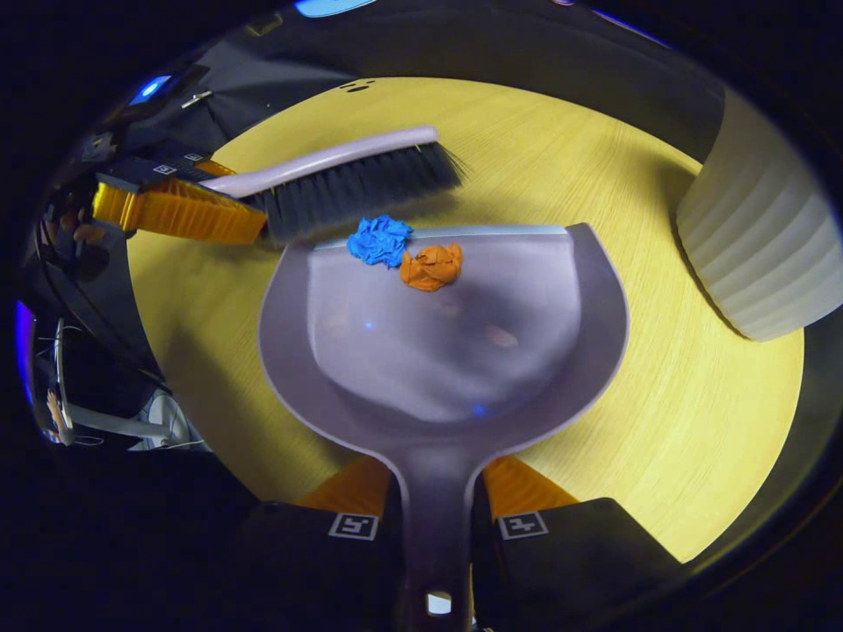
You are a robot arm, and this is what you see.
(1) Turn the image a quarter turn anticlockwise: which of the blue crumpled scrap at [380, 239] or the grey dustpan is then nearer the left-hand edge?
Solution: the blue crumpled scrap
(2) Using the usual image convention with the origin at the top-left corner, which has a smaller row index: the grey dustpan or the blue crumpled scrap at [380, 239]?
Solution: the blue crumpled scrap
